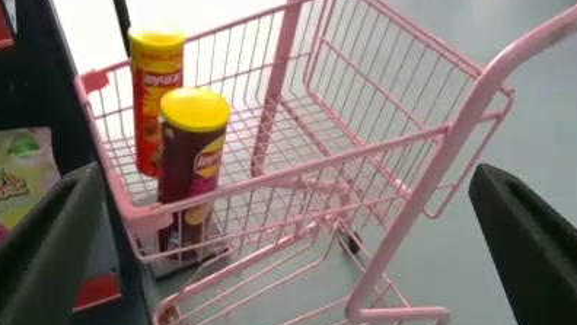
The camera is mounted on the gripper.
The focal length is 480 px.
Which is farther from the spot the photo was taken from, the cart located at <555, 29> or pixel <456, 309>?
pixel <456, 309>

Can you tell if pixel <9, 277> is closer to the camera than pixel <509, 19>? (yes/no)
Yes.

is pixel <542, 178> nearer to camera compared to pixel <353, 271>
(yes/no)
No.

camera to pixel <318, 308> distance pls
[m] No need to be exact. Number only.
1.2

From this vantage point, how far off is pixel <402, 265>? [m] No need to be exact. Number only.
1.4

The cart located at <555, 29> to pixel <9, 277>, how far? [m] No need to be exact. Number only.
0.6

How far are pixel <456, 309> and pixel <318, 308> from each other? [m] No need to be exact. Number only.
0.4

